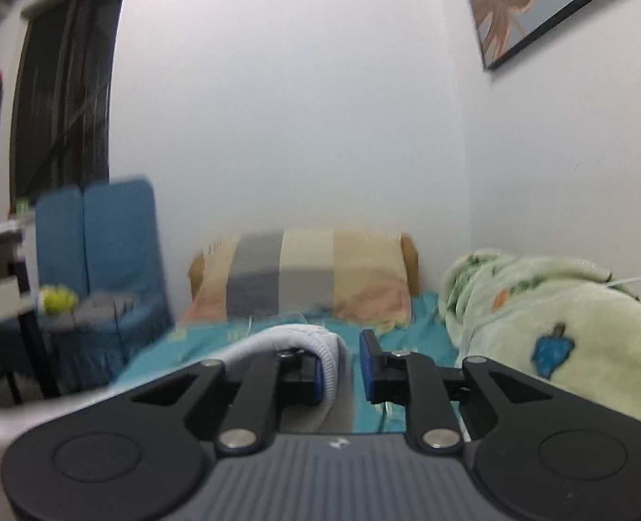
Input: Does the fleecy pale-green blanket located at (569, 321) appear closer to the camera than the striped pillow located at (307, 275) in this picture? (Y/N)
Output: Y.
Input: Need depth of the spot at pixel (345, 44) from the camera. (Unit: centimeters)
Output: Roughly 125.5 cm from the viewpoint.
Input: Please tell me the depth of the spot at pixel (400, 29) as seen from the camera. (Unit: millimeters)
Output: I'd say 1233 mm.
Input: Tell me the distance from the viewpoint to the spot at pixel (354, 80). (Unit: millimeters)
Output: Roughly 1277 mm.
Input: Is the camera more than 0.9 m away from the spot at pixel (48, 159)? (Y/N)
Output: Y.
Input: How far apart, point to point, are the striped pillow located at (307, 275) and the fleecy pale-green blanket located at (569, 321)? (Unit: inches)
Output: Around 33.6 in, point to point.
